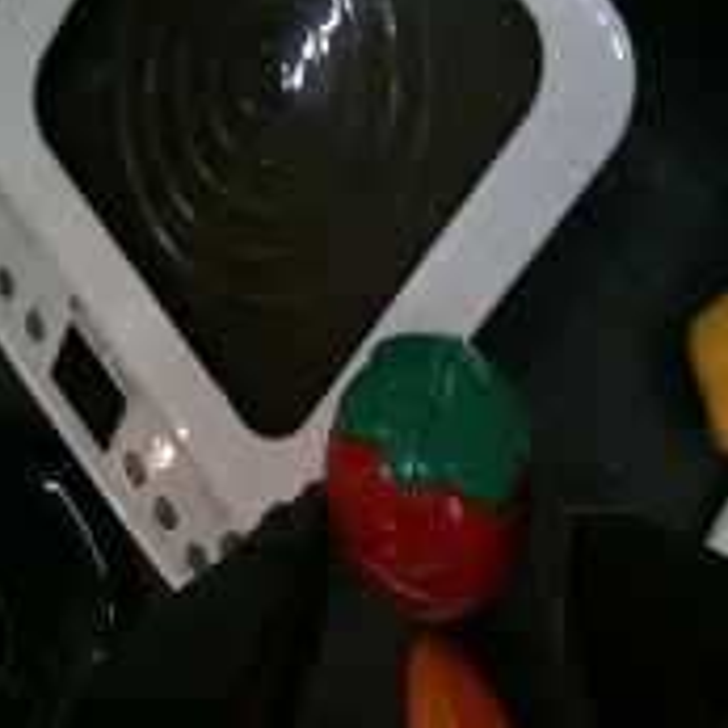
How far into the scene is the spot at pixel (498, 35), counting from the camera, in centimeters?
About 17.5 cm
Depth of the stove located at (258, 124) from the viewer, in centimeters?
About 19.5 cm
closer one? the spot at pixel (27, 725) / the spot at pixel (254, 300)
The spot at pixel (254, 300)
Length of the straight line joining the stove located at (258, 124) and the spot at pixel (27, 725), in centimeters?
About 17.9 cm
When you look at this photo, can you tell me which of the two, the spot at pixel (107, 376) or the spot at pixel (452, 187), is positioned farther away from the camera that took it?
The spot at pixel (107, 376)
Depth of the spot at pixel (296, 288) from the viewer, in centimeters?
About 19.2 cm
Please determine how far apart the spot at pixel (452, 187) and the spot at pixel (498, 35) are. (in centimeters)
About 3.1 cm
